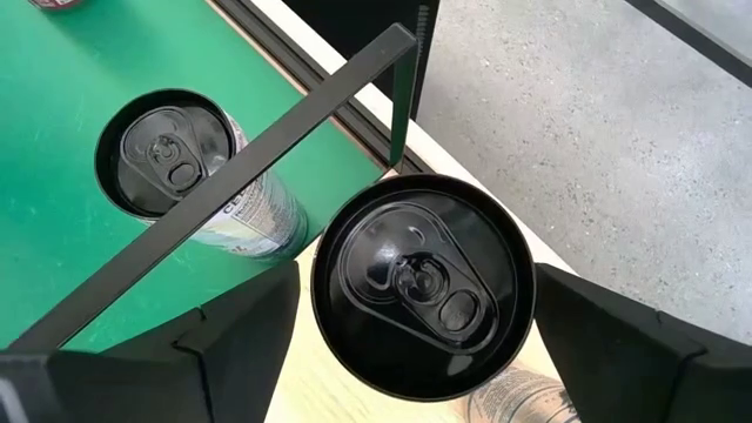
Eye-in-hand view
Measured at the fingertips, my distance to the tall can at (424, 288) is 15 mm.
